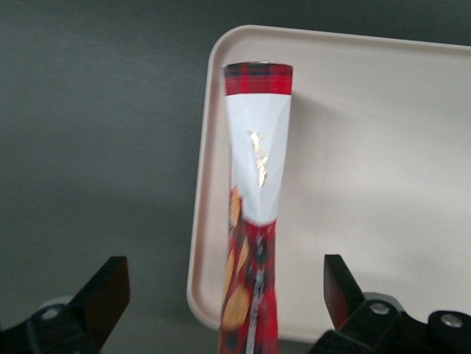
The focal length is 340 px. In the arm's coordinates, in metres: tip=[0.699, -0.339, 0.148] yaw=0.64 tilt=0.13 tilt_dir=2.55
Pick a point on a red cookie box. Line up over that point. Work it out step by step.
Red cookie box: at (256, 199)
Spot straight below the gripper: (230, 237)
Gap right in the picture ≈ 0.016 m
Gap up in the picture ≈ 0.024 m
Picture right, in the arm's axes = (cos(yaw), sin(yaw)) = (cos(0.64), sin(0.64)) = (0.802, 0.597)
Picture up, in the arm's axes = (-sin(yaw), cos(yaw)) = (-0.597, 0.802)
Move = gap right × picture right + gap up × picture up = 0.016 × (0.802, 0.597) + 0.024 × (-0.597, 0.802) = (-0.001, 0.029) m
Target = tip + move = (0.699, -0.339) + (-0.001, 0.029) = (0.698, -0.310) m
Distance to move = √((-0.001)² + 0.029²) = 0.029 m
Lined up before moving (within 0.02 m)? 0.029 ≥ 0.02, so no
